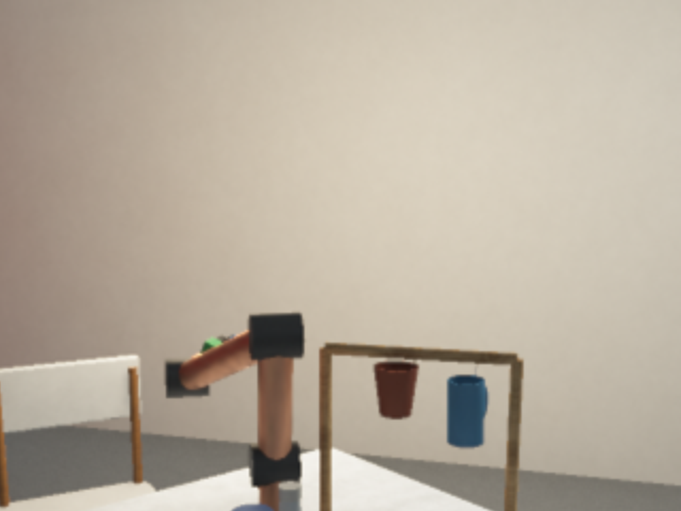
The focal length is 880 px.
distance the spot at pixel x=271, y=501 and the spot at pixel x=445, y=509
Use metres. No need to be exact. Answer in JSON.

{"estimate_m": 0.4}

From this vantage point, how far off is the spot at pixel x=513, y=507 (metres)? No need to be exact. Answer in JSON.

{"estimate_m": 1.5}

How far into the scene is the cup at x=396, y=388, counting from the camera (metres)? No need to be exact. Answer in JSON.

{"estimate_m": 1.5}

